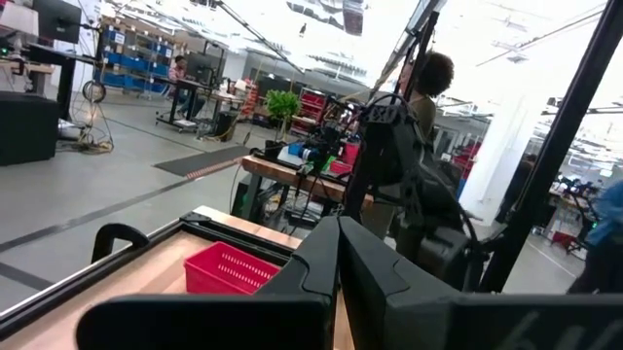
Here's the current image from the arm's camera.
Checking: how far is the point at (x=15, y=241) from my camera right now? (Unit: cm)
About 191.2 centimetres from the camera.
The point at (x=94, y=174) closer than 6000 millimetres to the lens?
Yes.
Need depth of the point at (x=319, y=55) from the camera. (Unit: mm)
Around 5332 millimetres.
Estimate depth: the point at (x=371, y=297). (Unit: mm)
Approximately 67 millimetres.
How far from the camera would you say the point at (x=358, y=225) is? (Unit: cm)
It's 9.5 centimetres away.
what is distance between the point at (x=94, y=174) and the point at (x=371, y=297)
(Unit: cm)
~381.2 centimetres
